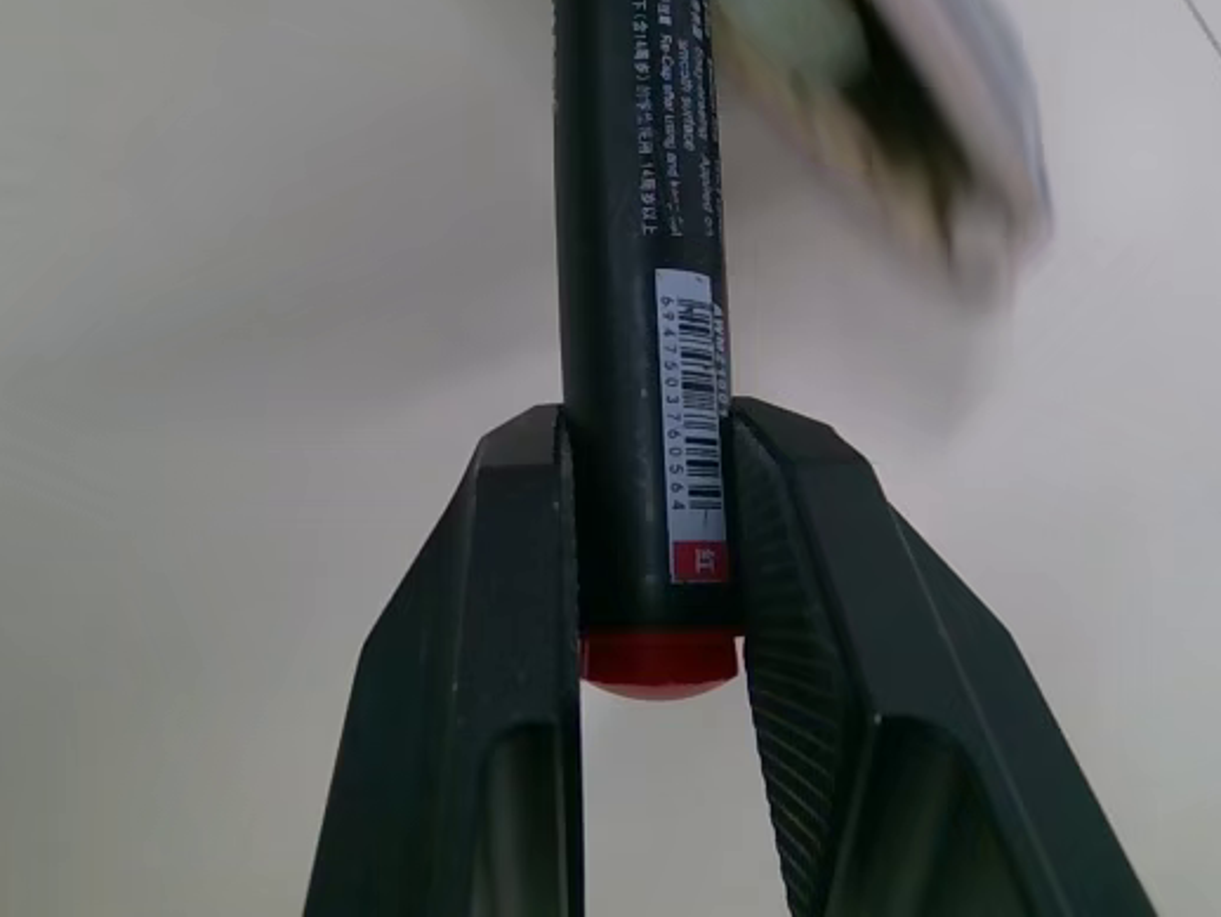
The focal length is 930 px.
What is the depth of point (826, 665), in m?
0.06
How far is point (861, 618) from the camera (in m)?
0.06
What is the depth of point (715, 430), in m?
0.09
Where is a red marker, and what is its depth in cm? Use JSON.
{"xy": [623, 284], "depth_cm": 9.0}
